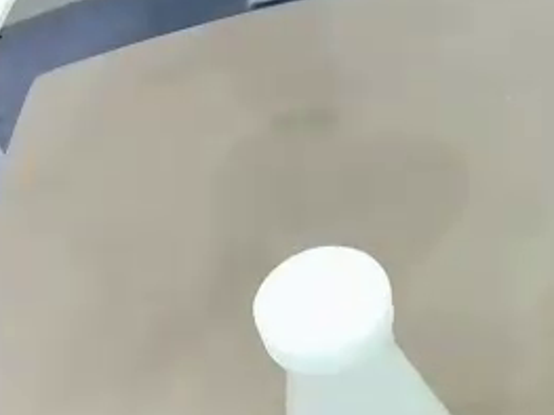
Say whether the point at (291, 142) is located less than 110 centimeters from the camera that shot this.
Yes.
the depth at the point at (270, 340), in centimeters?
26.7 centimeters.
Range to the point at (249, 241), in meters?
0.564 meters.
